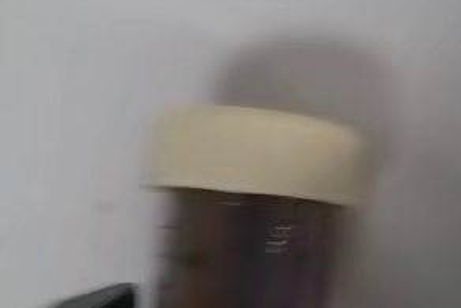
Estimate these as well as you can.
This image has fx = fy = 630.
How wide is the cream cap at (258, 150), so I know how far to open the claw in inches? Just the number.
0.5
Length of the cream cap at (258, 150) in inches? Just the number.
1.3
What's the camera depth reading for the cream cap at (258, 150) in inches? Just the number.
3.5
